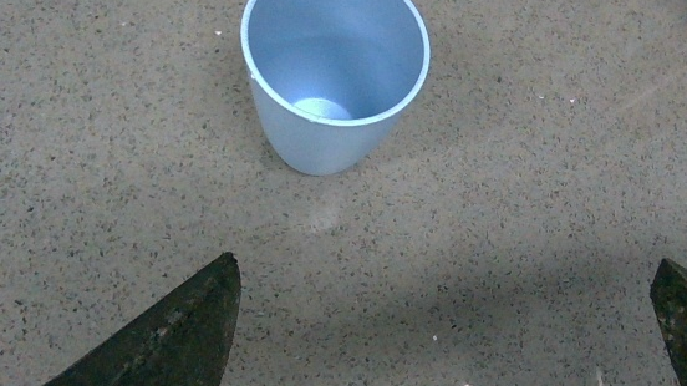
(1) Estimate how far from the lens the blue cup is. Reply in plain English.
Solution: Roughly 26.0 cm from the viewpoint.
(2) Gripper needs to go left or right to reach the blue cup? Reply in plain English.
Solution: Left, no doubt.
